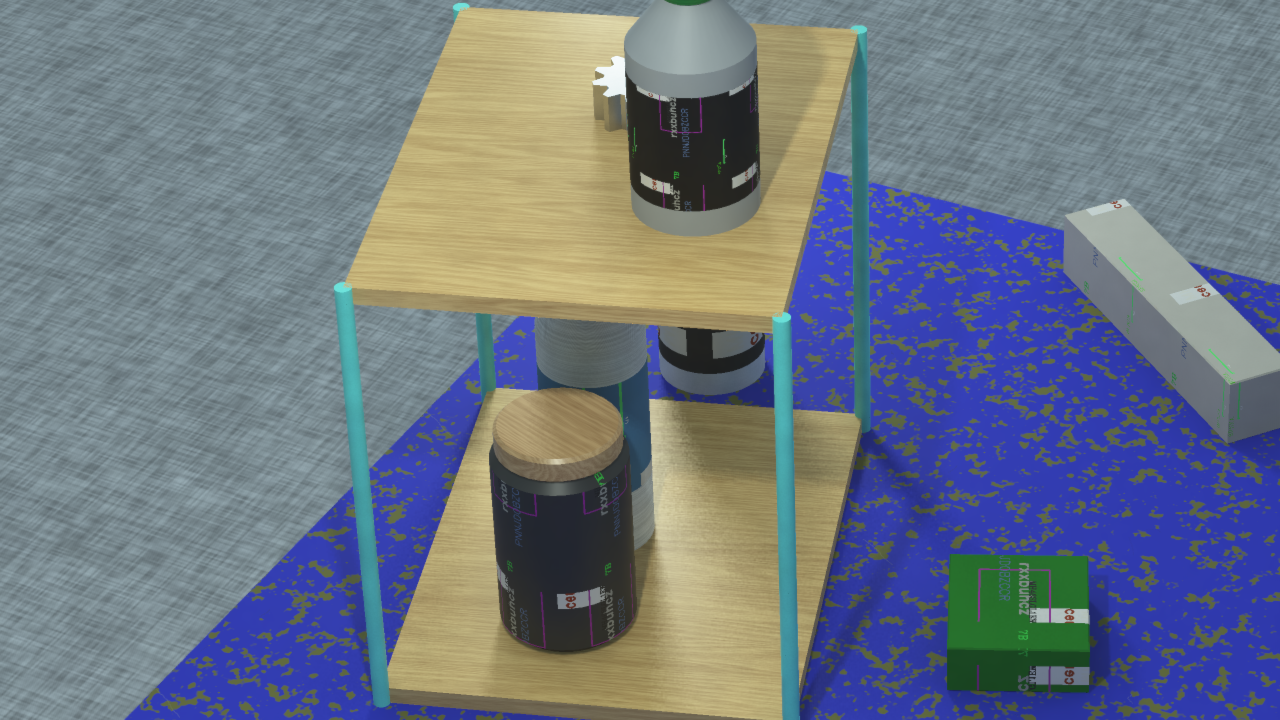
**Question:** how far apart the jar at (563, 519) and the box at (1018, 623)
Give it in metres.
**Answer:** Roughly 0.25 m.

**Question:** The spot at pixel (821, 209) is how far from the camera? Give it in metres.
**Answer:** Its depth is about 2.63 m.

**Question:** Tell me the distance from the viewpoint to the jar at (563, 519). Give it in metres.
**Answer:** The depth is 2.20 m.

**Question:** the depth at the spot at pixel (1051, 104)? Give it in metres.
**Answer:** Roughly 4.23 m from the viewpoint.

**Question:** How far into the scene is the box at (1018, 623), counting from the camera? Give it in metres.
**Answer:** It's about 2.24 m away.

**Question:** Is the spot at pixel (339, 510) less than 4.9 m away from where the picture was taken? Write 1 for yes and 0 for no.
**Answer:** 1

**Question:** Determine whether the spot at pixel (505, 67) or the spot at pixel (1006, 3) is closer to the camera.
**Answer:** The spot at pixel (505, 67) is closer to the camera.

